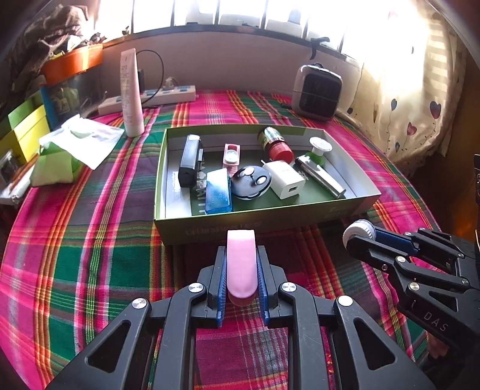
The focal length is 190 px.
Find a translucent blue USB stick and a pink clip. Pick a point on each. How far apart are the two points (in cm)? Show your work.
Translucent blue USB stick: at (219, 196), depth ≈ 16.1 cm
Pink clip: at (242, 279), depth ≈ 9.6 cm
Offset across the image ≈ 5.2 cm
Depth offset = 16.1 − 9.6 = 6.5 cm
Total distance = √(offset across the image² + depth offset²) = √(5.2² + 6.5²) = 8.3 cm
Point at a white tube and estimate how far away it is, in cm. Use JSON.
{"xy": [129, 76], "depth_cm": 18.0}
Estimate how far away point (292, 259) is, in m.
0.151
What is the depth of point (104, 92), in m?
0.423
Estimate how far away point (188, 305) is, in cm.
6.6
